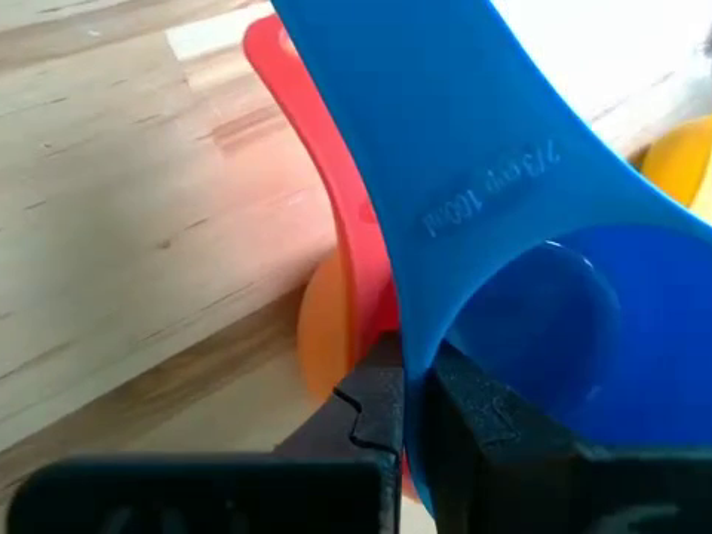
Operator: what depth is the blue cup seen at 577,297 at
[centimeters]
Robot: About 11.8 cm
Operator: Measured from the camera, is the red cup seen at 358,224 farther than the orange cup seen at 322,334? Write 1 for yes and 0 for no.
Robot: 0
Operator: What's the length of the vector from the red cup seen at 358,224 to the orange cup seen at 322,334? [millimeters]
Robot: About 58 mm
